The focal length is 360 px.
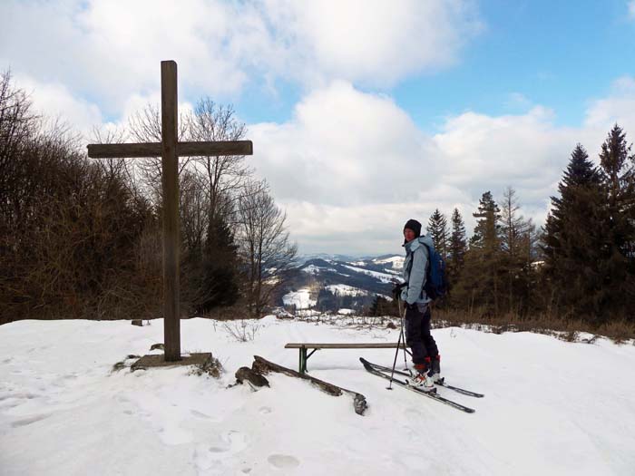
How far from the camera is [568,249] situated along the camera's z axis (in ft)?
75.3

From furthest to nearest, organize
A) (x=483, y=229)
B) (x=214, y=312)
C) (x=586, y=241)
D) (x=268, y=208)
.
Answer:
(x=483, y=229)
(x=268, y=208)
(x=586, y=241)
(x=214, y=312)

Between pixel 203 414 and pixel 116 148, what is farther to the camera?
pixel 116 148

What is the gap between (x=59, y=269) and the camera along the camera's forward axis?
34.8ft

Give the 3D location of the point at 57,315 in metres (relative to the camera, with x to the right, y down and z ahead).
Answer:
(-7.44, 2.23, 10.44)

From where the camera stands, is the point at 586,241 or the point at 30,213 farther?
the point at 586,241

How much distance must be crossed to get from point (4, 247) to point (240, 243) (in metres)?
15.7

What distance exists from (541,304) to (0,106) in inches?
1264

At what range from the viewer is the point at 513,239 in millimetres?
31391

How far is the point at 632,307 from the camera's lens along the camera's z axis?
66.8 ft

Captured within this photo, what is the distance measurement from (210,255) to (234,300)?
2.96 meters

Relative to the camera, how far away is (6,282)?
10.1 m

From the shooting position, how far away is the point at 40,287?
408 inches

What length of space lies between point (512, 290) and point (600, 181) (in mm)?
10886

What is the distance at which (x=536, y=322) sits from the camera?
10.7 m

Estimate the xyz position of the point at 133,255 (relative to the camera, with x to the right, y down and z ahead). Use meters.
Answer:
(-6.29, 0.59, 12.49)

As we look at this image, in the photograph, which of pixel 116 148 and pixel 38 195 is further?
pixel 38 195

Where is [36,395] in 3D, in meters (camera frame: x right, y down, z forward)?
(-2.70, 1.52, 3.50)

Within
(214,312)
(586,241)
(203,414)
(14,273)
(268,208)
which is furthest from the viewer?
(268,208)

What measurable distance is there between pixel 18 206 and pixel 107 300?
412 cm

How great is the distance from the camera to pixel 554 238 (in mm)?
24953

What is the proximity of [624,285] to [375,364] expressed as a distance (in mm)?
22016

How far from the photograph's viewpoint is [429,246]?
14.8ft
